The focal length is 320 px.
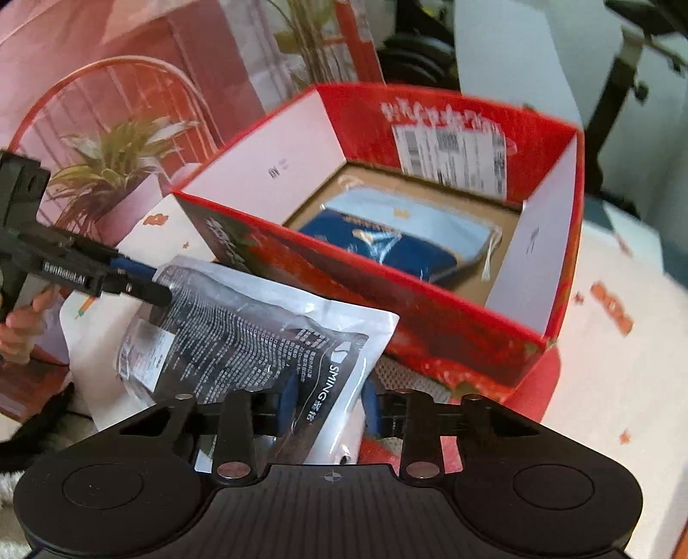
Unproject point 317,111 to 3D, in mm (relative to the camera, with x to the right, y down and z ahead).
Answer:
(-14, -235, 349)

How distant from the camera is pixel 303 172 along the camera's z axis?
1.212 feet

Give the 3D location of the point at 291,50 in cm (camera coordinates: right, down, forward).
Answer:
(-8.0, -54.4, 53.6)

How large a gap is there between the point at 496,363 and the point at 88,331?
0.508 meters

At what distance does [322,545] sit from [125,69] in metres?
0.607

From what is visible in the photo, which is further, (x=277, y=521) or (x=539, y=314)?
(x=539, y=314)

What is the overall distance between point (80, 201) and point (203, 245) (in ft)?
0.865

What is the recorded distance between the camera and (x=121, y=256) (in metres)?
0.271

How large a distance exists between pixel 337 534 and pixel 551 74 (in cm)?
99.4

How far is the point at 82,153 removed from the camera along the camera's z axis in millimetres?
363

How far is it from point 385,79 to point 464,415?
1047mm

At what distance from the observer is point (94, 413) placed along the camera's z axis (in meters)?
0.301

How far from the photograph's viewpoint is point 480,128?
25.6 cm

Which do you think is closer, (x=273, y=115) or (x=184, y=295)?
(x=184, y=295)

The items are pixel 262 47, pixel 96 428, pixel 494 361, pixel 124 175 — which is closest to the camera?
pixel 494 361

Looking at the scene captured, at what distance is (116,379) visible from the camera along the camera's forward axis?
322 millimetres

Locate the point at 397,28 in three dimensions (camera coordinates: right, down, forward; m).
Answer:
(0.201, -0.789, 0.662)

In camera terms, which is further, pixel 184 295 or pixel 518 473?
pixel 184 295

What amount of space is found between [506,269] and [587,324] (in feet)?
0.339

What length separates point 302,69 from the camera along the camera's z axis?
58.3 centimetres

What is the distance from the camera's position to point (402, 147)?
337 mm

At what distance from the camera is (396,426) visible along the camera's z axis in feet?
0.305

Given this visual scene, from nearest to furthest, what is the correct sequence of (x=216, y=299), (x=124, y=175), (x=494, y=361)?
1. (x=494, y=361)
2. (x=216, y=299)
3. (x=124, y=175)
